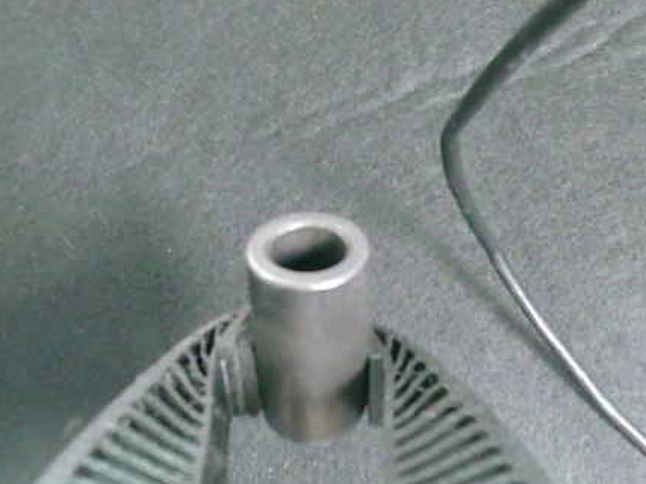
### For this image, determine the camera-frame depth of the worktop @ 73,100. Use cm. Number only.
22.3

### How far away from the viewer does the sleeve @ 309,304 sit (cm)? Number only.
10.3

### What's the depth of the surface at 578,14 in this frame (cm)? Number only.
21.8

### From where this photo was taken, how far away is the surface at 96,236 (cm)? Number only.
21.3

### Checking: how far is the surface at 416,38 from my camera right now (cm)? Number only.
22.0

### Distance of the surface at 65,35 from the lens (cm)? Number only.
23.0

